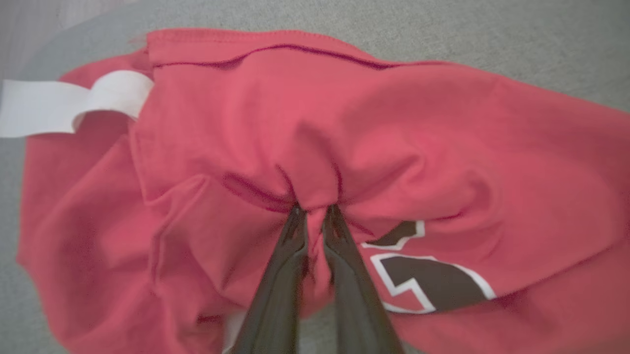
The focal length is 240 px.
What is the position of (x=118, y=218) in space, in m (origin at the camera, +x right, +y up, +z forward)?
(-0.088, -0.014, 0.105)

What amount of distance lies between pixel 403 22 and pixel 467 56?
4.5 cm

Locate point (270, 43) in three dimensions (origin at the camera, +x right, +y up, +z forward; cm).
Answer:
(-2.2, 7.2, 11.8)

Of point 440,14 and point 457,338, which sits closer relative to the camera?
point 457,338

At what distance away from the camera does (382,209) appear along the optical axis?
0.094m

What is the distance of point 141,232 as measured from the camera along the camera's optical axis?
0.102 metres

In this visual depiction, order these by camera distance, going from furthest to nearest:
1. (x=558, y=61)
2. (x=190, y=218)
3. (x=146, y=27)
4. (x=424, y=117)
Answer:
(x=146, y=27) → (x=558, y=61) → (x=424, y=117) → (x=190, y=218)

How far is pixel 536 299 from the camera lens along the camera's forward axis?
0.285 feet

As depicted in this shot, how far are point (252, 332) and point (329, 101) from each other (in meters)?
0.077

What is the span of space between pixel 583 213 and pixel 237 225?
5.50 inches

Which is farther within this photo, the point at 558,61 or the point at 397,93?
the point at 558,61

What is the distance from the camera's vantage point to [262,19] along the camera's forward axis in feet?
0.544

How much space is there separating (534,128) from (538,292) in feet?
0.236

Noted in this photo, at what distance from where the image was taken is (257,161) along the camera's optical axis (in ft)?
0.305

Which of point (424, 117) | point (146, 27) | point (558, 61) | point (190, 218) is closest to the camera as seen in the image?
point (190, 218)

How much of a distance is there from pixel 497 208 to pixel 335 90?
78mm

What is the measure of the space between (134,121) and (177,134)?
0.89 inches

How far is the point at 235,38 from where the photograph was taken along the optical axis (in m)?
0.121

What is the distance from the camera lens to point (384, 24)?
150mm

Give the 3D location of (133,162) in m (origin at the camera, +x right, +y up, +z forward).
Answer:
(-0.079, 0.011, 0.103)

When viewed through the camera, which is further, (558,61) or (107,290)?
(558,61)

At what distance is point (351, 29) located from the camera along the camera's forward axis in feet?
0.498

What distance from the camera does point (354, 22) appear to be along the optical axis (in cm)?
15.4
